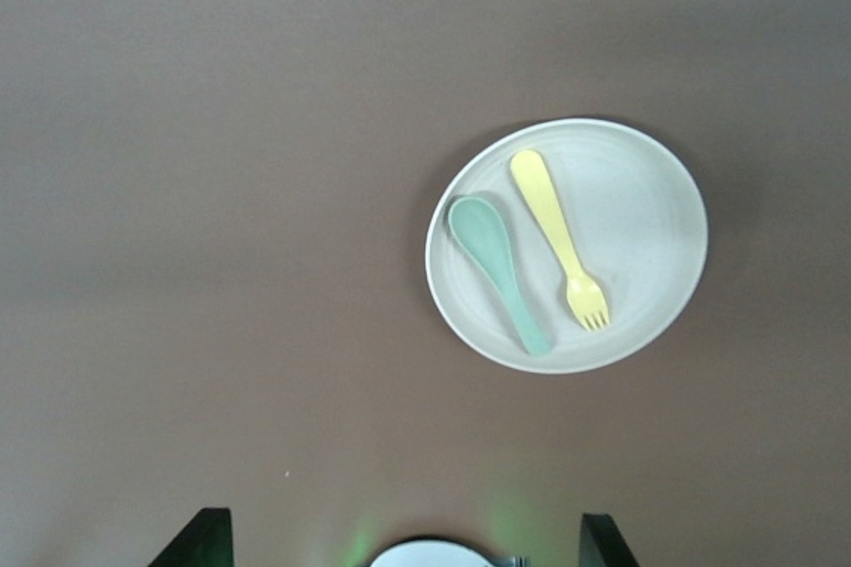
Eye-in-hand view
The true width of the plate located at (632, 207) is 20.3 centimetres.
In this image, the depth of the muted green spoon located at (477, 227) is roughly 42.7 centimetres.
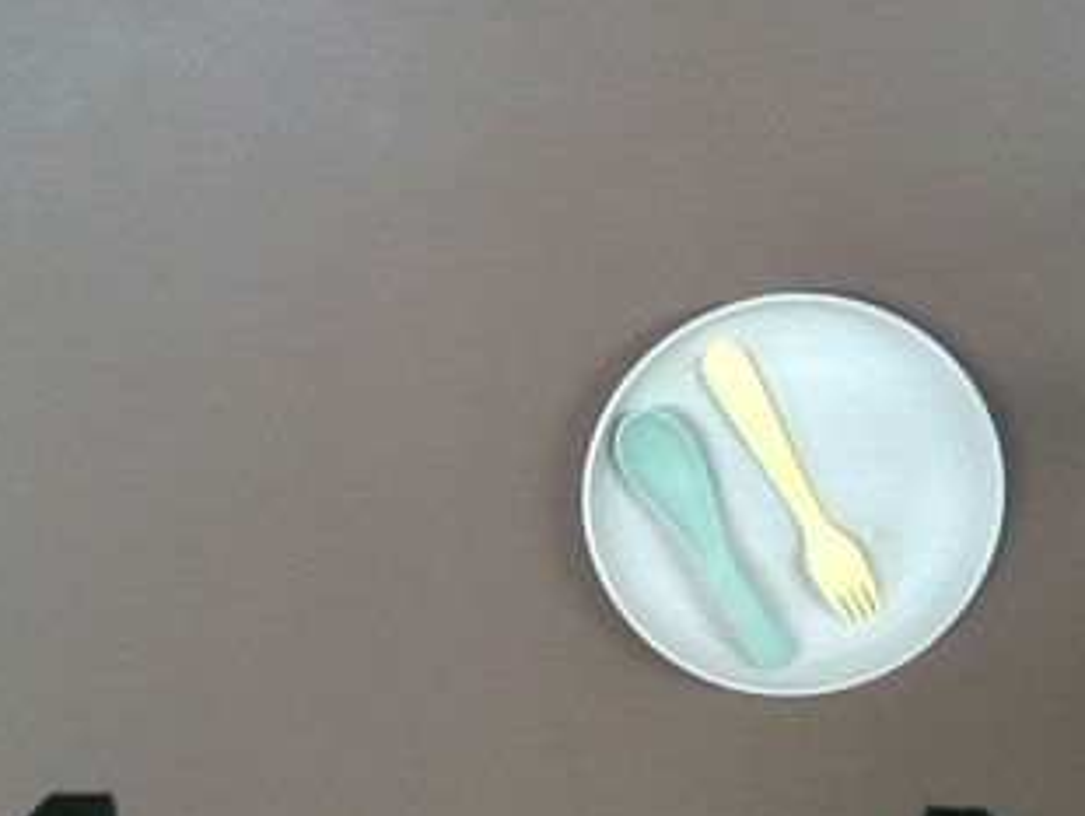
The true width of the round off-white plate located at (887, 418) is 20.3 centimetres.
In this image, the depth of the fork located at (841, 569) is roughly 66.8 centimetres.
